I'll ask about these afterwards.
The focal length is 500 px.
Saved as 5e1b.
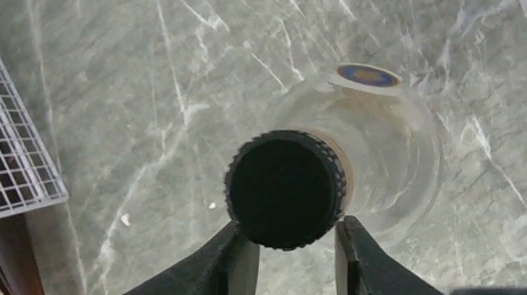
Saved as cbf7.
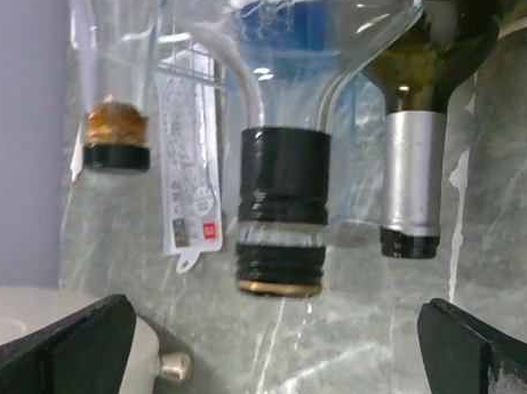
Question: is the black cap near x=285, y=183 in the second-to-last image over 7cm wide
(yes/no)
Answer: no

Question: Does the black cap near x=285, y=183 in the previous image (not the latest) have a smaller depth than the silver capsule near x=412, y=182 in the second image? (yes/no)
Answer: yes

